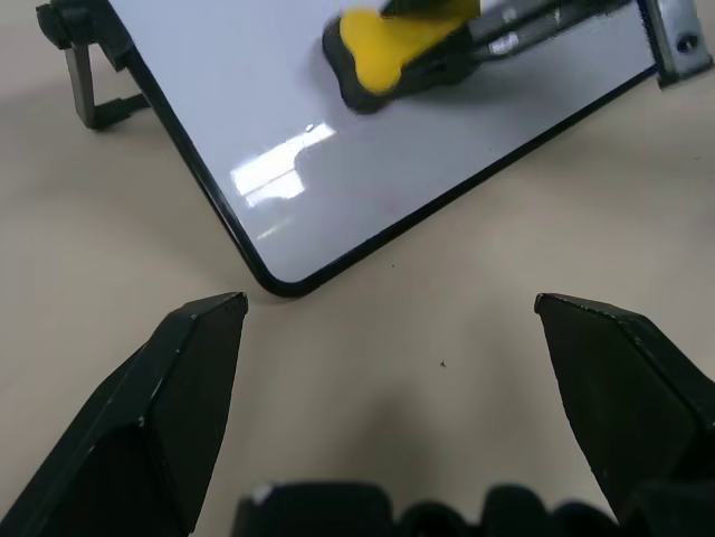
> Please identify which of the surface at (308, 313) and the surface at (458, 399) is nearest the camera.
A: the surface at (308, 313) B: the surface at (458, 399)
B
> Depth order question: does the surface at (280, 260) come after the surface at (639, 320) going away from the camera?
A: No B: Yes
B
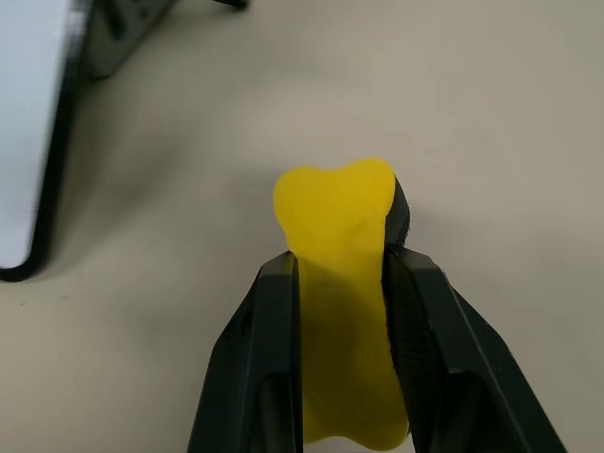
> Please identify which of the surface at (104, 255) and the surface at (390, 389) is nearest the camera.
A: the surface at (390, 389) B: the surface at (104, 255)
A
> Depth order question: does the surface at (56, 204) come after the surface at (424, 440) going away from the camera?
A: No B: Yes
B
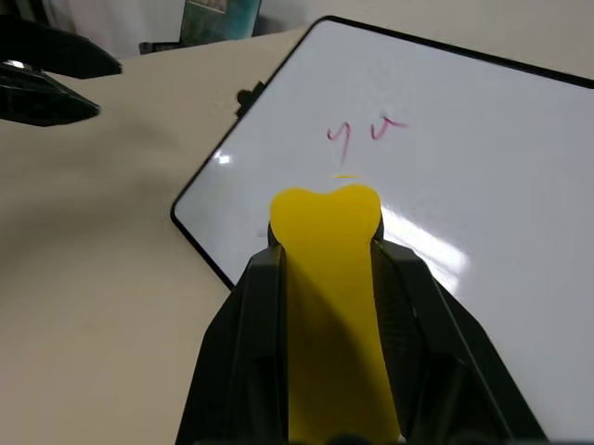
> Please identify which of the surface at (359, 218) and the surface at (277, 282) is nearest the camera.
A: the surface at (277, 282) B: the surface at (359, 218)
A
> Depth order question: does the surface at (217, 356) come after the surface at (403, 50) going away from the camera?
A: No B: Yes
A
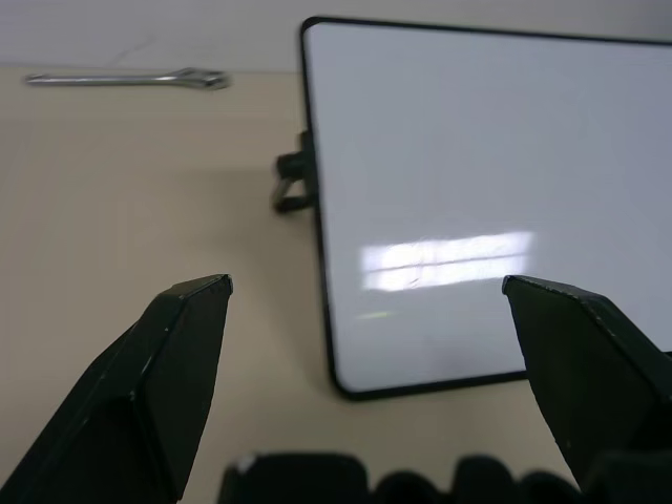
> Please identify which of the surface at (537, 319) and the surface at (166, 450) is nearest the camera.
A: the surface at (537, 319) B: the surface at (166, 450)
B
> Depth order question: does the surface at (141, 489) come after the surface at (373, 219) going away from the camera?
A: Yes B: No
B
